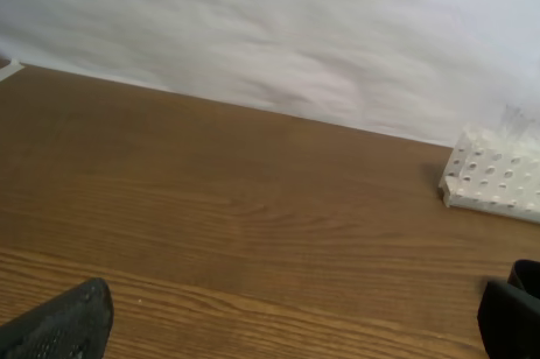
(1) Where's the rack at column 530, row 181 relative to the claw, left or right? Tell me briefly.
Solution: Looks like right.
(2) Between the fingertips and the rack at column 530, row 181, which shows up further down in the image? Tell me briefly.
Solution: The fingertips are further down in the image.
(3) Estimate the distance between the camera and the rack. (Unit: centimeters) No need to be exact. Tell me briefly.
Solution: Looks like 44 centimeters.
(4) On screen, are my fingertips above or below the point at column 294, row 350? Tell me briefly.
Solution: The fingertips appear above the point at column 294, row 350 in the picture.
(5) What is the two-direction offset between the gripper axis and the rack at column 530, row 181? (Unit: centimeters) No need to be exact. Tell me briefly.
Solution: You'd move 27 centimeters to the right and 14 centimeters down.
